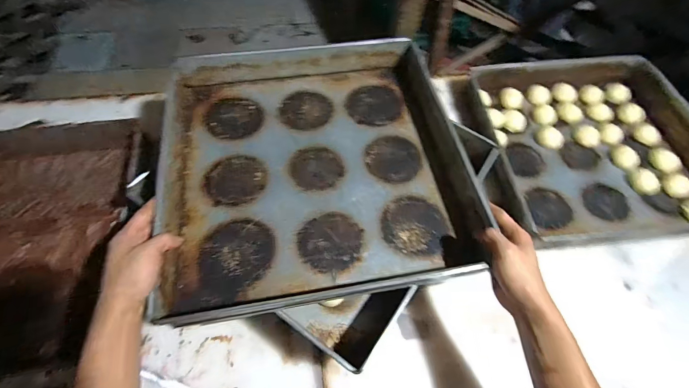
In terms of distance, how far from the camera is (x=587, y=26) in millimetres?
1250

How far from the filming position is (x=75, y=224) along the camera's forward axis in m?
0.510

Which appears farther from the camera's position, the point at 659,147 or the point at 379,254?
the point at 659,147

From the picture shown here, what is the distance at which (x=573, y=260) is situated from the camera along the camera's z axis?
2.001ft

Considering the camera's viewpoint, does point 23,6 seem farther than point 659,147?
Yes

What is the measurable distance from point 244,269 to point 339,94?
32.7cm

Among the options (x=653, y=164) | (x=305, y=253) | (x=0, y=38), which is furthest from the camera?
(x=0, y=38)

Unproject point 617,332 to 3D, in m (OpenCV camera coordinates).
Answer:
(0.436, 0.221, 0.539)

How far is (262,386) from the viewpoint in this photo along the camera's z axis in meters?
0.485

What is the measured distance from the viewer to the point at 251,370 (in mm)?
492

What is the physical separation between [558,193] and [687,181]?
239mm

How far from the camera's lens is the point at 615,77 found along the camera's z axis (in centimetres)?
75.9

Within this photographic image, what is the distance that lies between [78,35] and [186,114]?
7.322 ft

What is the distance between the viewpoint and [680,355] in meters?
0.510

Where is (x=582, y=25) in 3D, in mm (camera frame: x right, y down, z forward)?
(900, -636, 1273)

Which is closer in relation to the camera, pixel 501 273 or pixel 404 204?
pixel 501 273

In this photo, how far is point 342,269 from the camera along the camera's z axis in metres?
0.434

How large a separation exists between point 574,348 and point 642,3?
1205 millimetres

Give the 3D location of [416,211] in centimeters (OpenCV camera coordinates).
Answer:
(10.2, 2.5, 48.2)

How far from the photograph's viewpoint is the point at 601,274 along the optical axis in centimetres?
58.4

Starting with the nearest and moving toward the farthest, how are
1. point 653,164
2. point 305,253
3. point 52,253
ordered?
point 305,253, point 52,253, point 653,164

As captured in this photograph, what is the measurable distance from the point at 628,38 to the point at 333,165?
117.4 cm

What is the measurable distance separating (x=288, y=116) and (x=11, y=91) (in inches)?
83.22
